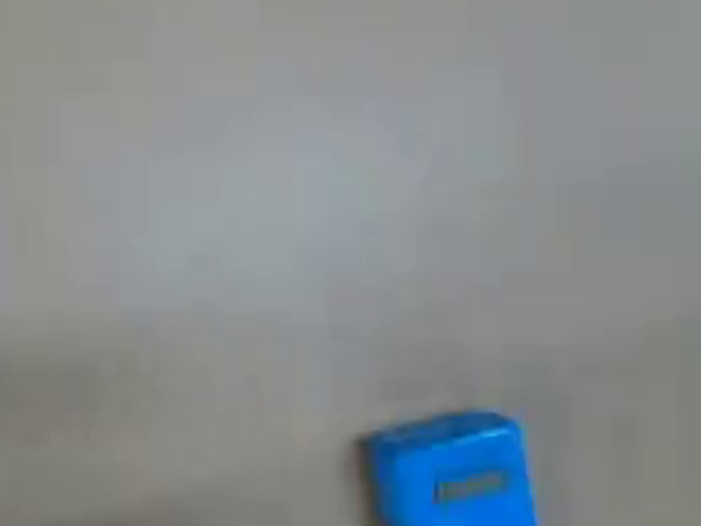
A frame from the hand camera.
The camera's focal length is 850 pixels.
Question: Work out how far point [671, 16] is from the camera's viewpoint. [centimetres]
Answer: 38.8 cm

Question: What distance is there between point [550, 347] and point [509, 79] (centimetres)?
Answer: 11.4 cm

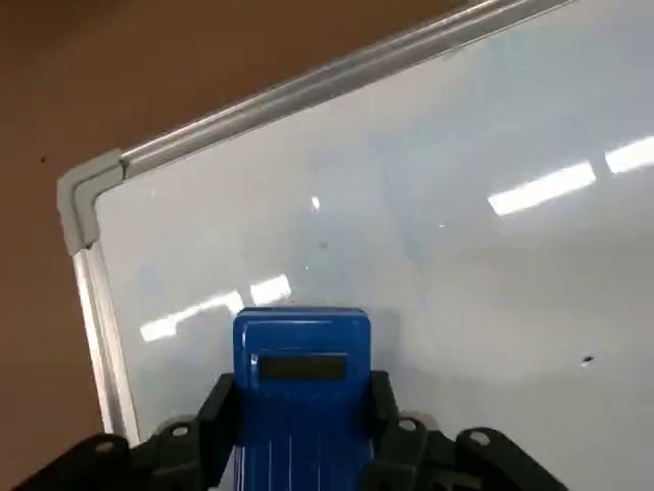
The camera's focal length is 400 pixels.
Question: Work out how far point [440, 267] is from the camera's viewpoint. [centimetres]
Answer: 17.2 cm

Question: What distance is there between point [521, 237] and point [486, 418] (centimetres)?
Answer: 7.7 cm

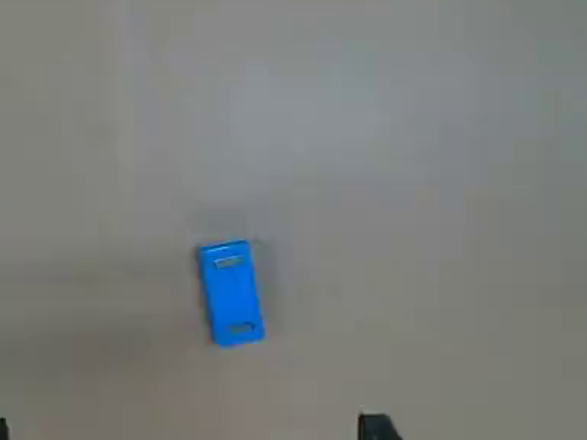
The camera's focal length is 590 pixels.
Question: Work out how far point [327, 325] is from the camera's viewpoint. [centimetres]
Answer: 67.5 cm

Question: What distance is there between point [147, 169] and point [327, 325] (centimetres)?
Answer: 26.5 cm

